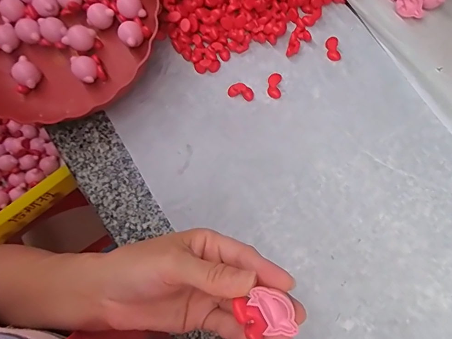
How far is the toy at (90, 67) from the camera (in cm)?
42.8
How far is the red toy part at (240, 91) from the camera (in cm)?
43.0
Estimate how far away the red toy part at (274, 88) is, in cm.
43.3
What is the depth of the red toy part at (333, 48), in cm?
44.3
